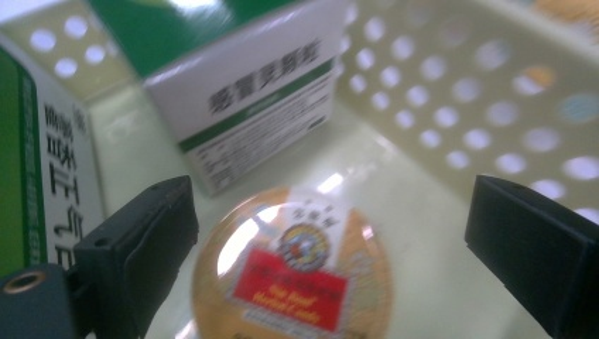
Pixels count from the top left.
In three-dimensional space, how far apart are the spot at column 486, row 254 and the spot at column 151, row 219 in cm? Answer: 9.1 centimetres
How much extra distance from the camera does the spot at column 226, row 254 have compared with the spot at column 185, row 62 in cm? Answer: 2.6 centimetres
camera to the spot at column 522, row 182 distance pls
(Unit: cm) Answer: 11.8 centimetres
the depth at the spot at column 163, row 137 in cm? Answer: 16.2 centimetres
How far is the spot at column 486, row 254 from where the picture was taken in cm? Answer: 8.8 centimetres
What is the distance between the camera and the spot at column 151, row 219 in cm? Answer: 7.1 centimetres
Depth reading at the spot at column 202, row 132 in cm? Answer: 10.8 centimetres
